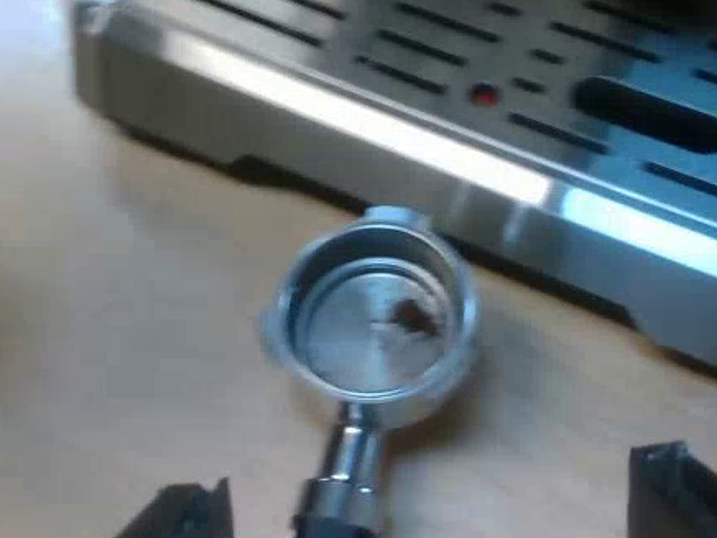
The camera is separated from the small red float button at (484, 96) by 35.4 cm.
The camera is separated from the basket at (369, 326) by 31.0 cm.
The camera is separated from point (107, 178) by 41.0 cm.
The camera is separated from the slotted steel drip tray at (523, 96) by 34.9 cm.
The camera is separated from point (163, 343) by 36.5 cm.
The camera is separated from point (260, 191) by 40.2 cm.
